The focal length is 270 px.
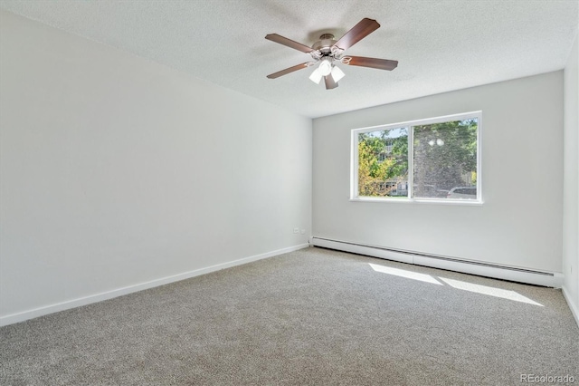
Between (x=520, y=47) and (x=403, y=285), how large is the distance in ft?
8.87

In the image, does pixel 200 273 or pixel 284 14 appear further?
pixel 200 273

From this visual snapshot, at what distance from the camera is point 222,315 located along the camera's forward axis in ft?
7.86

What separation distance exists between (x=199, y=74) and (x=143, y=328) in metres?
2.81

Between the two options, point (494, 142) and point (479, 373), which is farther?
point (494, 142)

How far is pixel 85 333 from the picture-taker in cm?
208

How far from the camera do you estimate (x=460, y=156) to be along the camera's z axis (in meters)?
3.87

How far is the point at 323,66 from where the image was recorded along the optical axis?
2.59 metres

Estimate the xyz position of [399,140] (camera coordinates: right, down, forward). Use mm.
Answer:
(1804, -854, 4477)

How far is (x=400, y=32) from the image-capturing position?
95.4 inches

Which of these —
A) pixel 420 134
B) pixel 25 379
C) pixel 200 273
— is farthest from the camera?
pixel 420 134

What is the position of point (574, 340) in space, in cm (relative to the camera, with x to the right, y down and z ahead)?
(211, 109, 202)

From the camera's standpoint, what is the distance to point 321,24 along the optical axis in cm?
233

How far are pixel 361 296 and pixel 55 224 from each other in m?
2.98

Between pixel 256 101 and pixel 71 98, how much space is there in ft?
7.74

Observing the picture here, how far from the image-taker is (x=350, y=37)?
6.85 ft

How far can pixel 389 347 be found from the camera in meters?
1.93

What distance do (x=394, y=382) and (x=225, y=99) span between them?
3612mm

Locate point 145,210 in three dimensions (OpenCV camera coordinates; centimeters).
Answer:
(-160, 20, 302)

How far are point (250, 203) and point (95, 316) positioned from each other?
231 cm

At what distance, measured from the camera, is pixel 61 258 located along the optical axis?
8.09 feet

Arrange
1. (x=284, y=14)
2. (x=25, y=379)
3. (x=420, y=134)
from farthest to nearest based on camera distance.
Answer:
(x=420, y=134) → (x=284, y=14) → (x=25, y=379)
